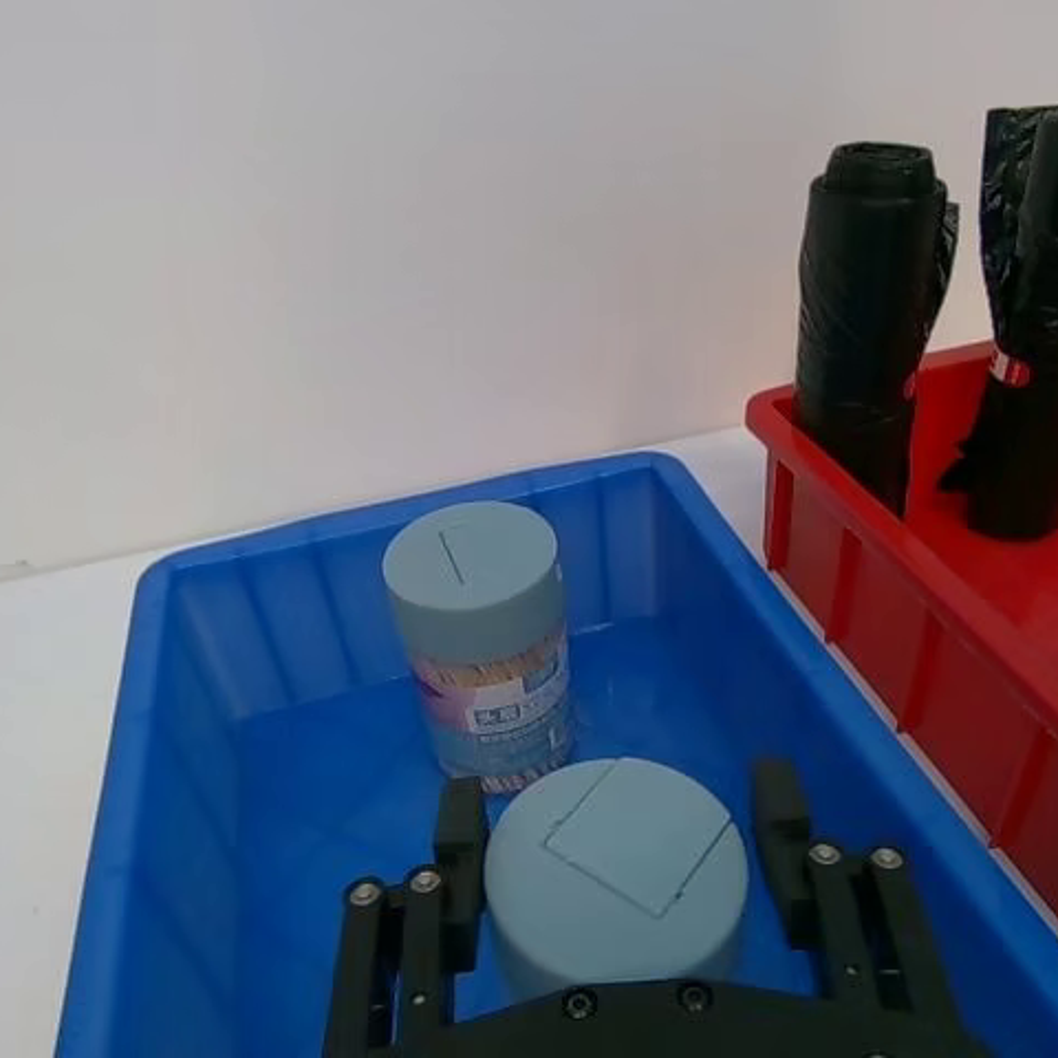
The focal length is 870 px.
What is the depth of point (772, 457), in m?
0.332
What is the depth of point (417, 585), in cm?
22.7
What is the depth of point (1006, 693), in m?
0.230
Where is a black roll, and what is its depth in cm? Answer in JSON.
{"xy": [880, 219], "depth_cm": 25.5}
